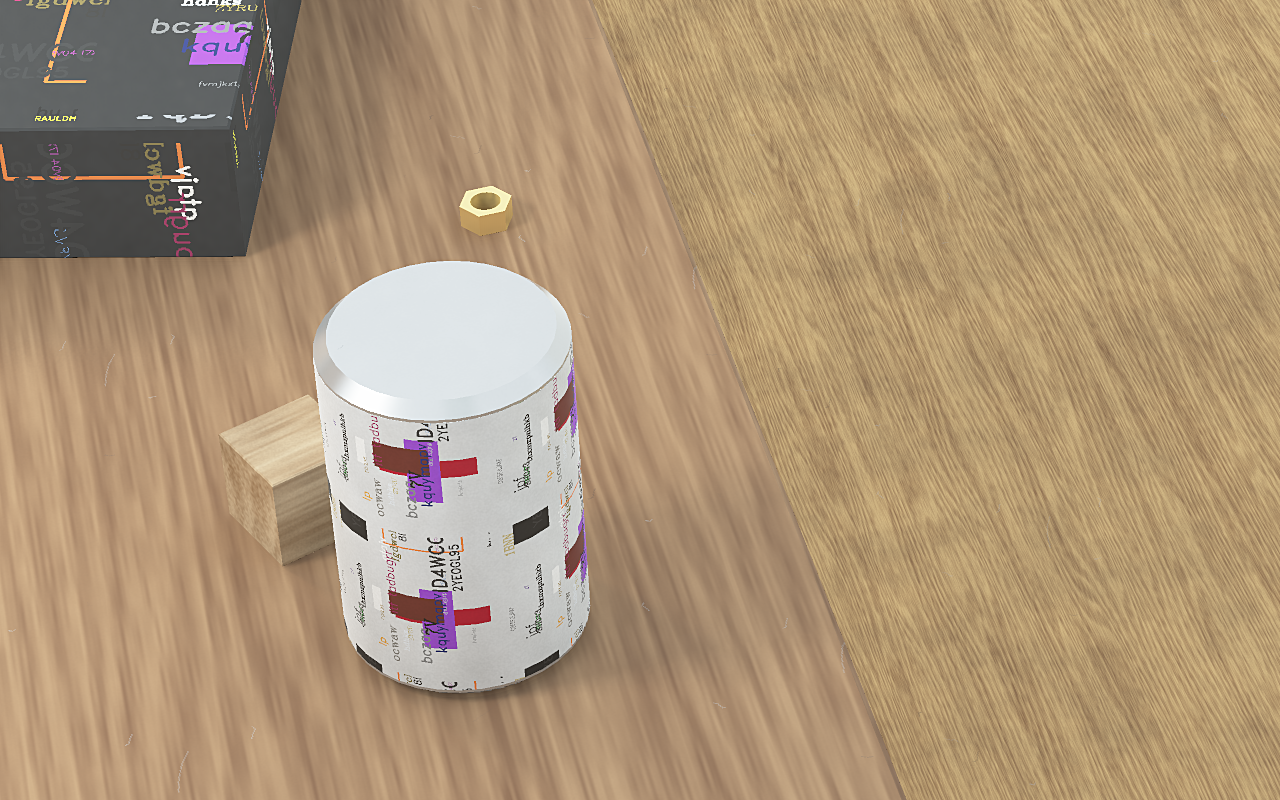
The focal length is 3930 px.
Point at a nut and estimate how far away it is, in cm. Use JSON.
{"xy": [486, 210], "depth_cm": 134.2}
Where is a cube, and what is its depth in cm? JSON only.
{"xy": [280, 480], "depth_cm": 119.3}
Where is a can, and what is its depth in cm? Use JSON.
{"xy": [454, 475], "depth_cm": 110.6}
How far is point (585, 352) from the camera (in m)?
1.291
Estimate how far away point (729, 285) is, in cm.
285.9
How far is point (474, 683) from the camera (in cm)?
115.4
